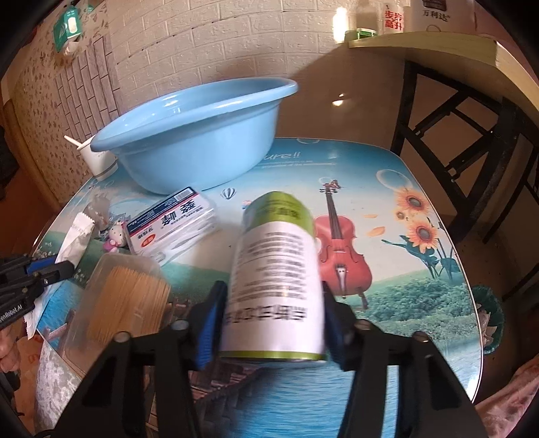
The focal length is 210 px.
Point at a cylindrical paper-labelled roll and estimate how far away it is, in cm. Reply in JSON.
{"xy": [276, 276], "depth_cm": 8.7}
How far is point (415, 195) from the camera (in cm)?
19.1
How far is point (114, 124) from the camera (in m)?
0.192
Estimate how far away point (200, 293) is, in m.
0.131
